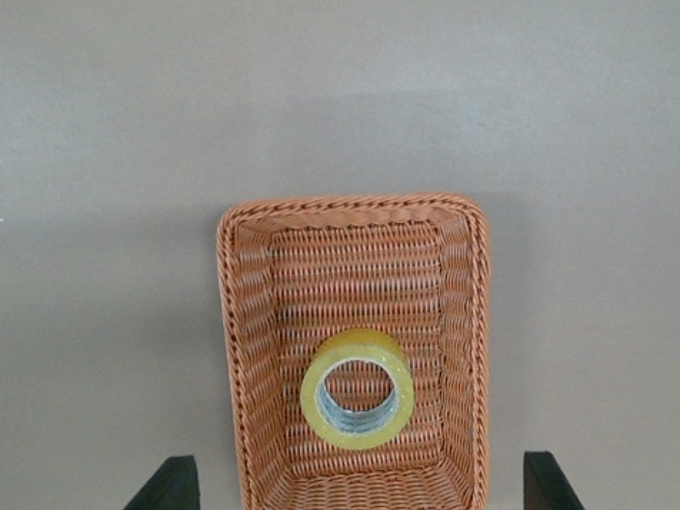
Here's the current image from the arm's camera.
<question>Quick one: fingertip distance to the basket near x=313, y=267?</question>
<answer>about 402 mm</answer>
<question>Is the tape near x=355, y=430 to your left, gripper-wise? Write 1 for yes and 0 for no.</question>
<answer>1</answer>
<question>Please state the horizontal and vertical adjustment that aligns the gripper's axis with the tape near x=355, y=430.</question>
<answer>left: 29 mm and down: 155 mm</answer>
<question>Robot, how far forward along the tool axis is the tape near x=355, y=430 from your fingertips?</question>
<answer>about 378 mm</answer>
